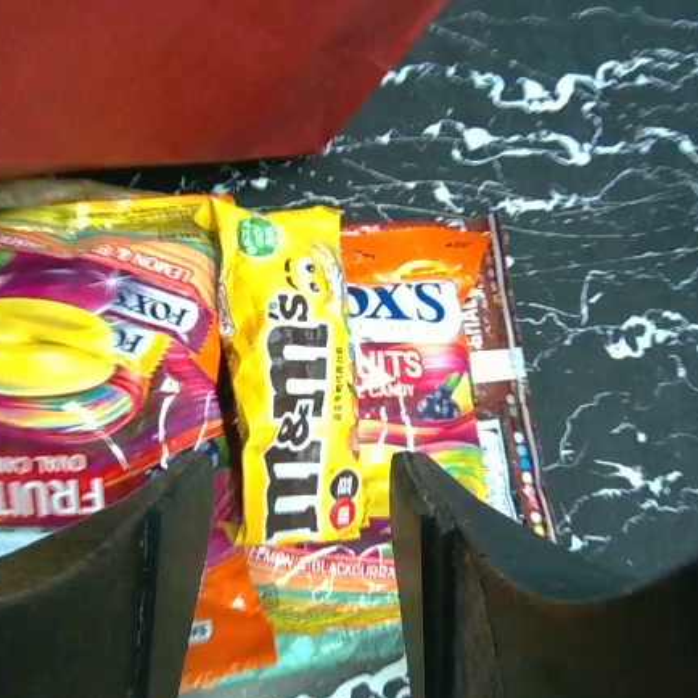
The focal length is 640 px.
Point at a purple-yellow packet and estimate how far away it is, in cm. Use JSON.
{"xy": [7, 404], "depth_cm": 18.7}
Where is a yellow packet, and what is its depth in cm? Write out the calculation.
Pixel: (291, 404)
Edge pixels: (275, 212), (305, 542)
Apparent size = √((305 − 275)² + (542 − 212)²) = 331 px
Physical size ≈ 11.4 cm
Depth = focal length × physical size / apparent size = 640 × 11.4 / 331 = 22.0 cm
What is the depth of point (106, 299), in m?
0.197
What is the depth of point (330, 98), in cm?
27.7
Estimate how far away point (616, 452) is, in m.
0.378
